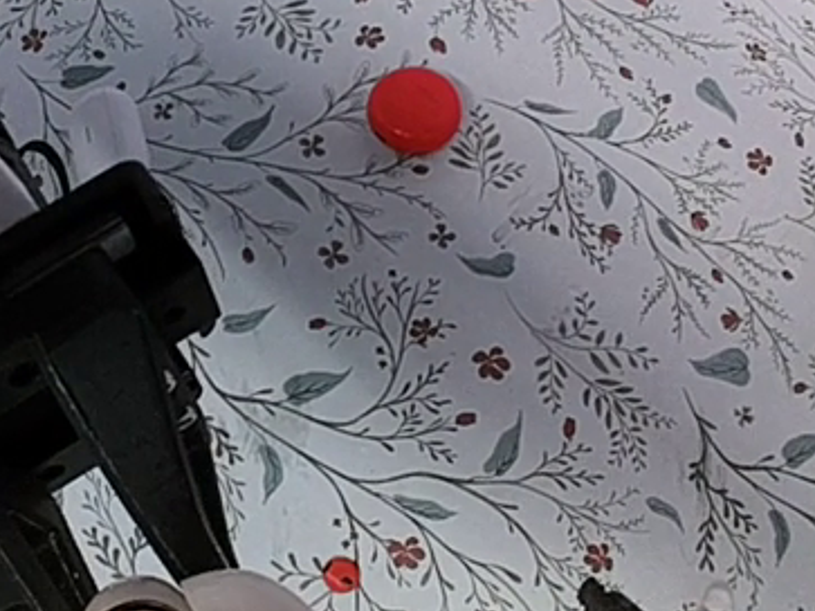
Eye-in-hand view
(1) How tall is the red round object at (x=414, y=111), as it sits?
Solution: 2.0 centimeters
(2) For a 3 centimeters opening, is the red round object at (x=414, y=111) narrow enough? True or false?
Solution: False
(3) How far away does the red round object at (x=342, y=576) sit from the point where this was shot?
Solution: 31.4 centimeters
